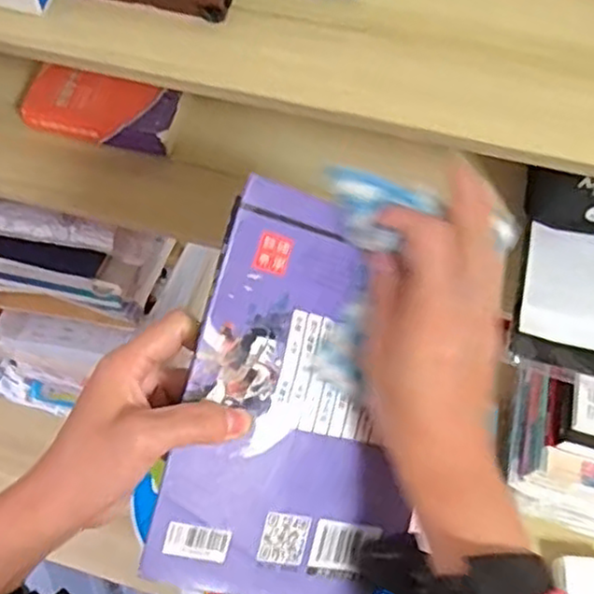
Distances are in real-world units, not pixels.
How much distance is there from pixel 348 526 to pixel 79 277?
0.54 meters

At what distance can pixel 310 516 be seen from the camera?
0.38m

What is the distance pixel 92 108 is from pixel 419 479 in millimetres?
510

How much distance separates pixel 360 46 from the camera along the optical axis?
48.0cm

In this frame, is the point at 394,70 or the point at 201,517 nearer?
the point at 201,517

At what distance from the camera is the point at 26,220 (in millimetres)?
800

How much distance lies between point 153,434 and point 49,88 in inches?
19.05

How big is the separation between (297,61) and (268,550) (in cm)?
30.8

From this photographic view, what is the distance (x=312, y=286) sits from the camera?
1.219ft

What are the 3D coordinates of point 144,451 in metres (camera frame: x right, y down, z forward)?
(-0.072, 0.073, 0.329)

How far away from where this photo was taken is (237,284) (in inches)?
13.82

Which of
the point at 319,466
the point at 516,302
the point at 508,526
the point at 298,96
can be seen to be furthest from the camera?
the point at 516,302

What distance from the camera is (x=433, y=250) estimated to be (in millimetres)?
353

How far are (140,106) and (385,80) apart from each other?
0.992 ft

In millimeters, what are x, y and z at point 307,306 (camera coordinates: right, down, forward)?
(5, 5, 372)

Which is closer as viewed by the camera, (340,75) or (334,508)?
(334,508)

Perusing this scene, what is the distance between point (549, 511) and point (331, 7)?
720 millimetres

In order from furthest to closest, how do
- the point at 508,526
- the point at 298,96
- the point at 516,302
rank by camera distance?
the point at 516,302 → the point at 298,96 → the point at 508,526

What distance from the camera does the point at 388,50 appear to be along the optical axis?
48.0 cm

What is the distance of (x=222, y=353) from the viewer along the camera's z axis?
1.158 ft

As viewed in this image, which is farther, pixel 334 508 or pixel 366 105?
pixel 366 105

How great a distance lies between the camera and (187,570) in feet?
1.17

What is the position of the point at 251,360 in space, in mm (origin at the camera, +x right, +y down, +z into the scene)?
(-23, 33, 359)
